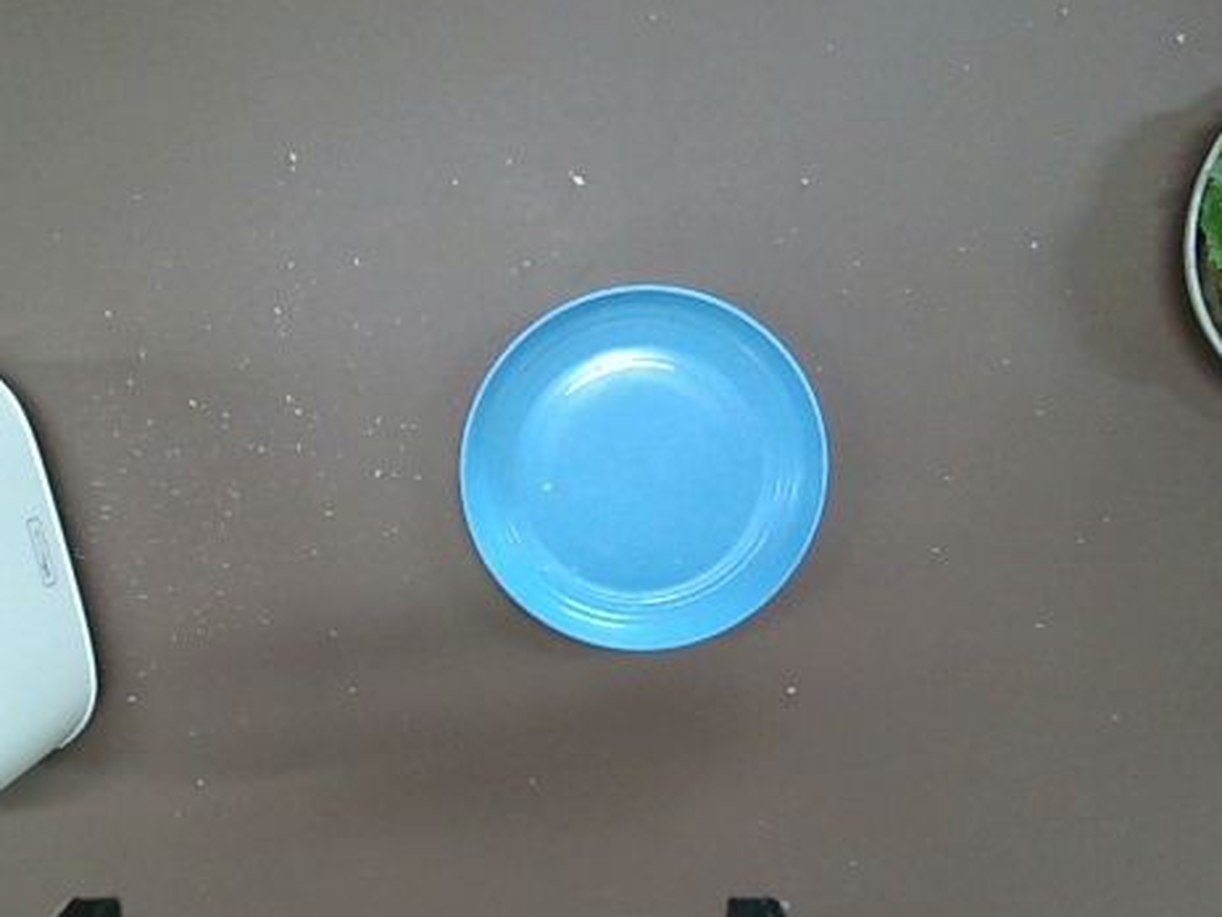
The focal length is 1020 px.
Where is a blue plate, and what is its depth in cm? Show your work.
Pixel: (646, 457)
Edges: (462, 469), (825, 469)
Size in pixels = 825 - 462 = 363 px
Real size ≈ 19.6 cm
Distance = focal length * real size / size in pixels = 1020 * 19.6 / 363 = 55.1 cm
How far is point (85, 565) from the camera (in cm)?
58.7
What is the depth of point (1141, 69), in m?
0.538
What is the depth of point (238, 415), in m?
0.573
